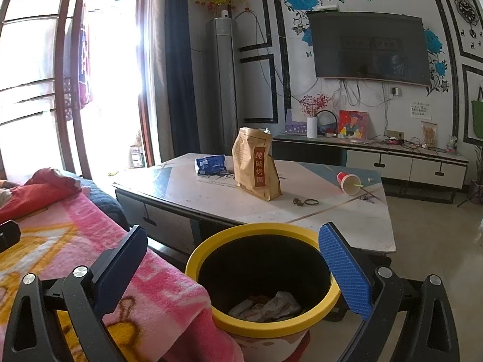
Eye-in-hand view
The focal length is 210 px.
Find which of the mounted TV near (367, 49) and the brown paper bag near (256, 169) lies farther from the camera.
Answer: the mounted TV
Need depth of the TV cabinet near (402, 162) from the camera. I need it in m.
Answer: 1.343 metres
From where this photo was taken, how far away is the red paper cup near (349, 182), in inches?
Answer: 28.2 inches
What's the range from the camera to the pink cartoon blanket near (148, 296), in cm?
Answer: 21.5 centimetres
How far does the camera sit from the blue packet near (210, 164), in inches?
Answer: 43.4 inches
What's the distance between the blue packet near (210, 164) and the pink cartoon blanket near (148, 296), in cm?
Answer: 90.8 centimetres
